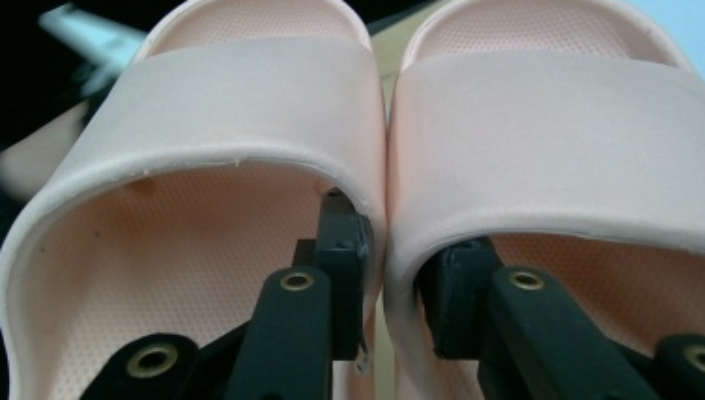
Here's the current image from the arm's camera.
[INFO] camera range to the pink slippers at (240, 103): 9 cm
[INFO] the spot at (500, 193) depth estimate: 8 cm
[INFO] the spot at (498, 361) camera distance: 7 cm
[INFO] the spot at (240, 128) camera range: 8 cm
[INFO] estimated depth of the spot at (202, 85): 9 cm
[INFO] the spot at (515, 285) camera depth: 7 cm
[INFO] camera-to-spot at (472, 305) distance: 7 cm
